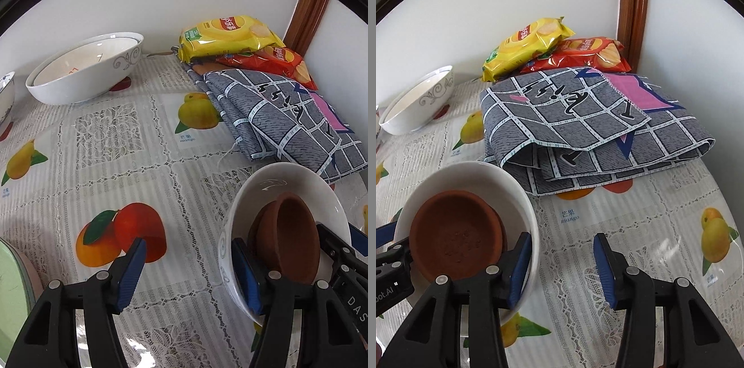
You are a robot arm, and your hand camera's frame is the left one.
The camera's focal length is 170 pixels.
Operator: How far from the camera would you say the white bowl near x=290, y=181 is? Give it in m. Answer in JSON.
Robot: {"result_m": 0.119}
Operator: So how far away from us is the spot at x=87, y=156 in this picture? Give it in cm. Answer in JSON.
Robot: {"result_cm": 16.7}
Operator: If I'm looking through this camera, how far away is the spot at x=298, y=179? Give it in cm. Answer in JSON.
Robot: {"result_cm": 11.8}
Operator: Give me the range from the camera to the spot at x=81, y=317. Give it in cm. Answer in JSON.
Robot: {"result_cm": 9.8}
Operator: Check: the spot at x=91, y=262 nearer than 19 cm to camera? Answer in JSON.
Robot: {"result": true}
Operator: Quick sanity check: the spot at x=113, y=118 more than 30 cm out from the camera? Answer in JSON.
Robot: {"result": false}
